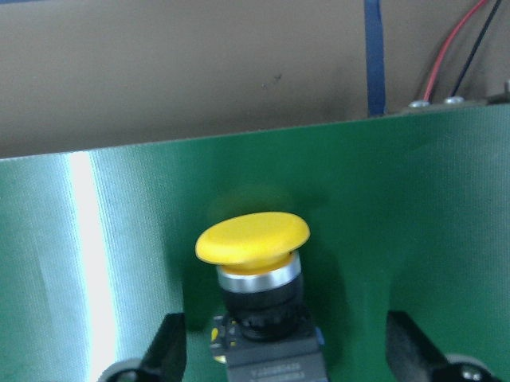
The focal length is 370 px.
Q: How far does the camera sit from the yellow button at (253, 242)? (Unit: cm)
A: The distance from the camera to the yellow button at (253, 242) is 13.0 cm.
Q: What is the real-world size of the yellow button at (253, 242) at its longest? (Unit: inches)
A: Lengthwise, the yellow button at (253, 242) comes in at around 1.7 in.
